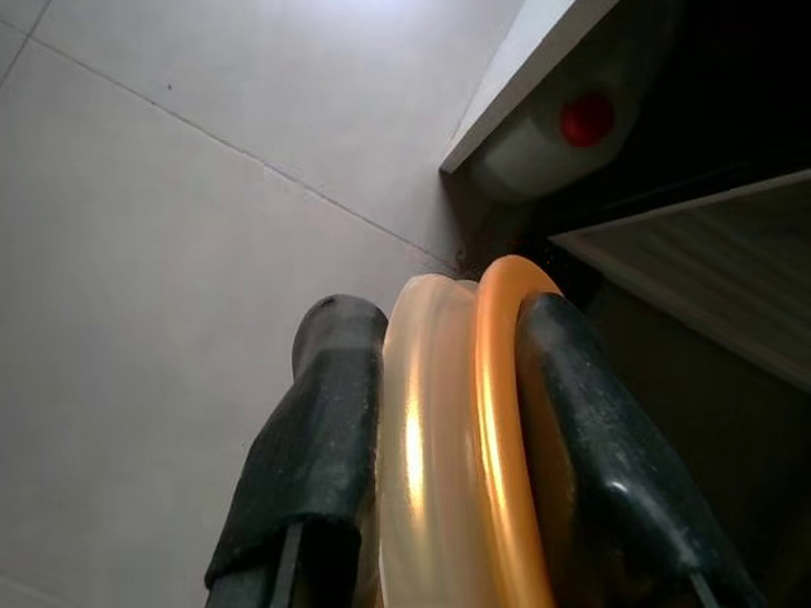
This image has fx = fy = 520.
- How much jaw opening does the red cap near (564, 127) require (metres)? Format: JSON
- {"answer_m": 0.041}
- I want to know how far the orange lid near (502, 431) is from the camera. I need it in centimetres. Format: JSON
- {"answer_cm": 6.7}
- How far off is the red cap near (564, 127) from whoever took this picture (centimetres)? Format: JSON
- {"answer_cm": 42.4}
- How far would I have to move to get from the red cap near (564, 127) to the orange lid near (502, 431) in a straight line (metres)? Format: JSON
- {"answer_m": 0.409}
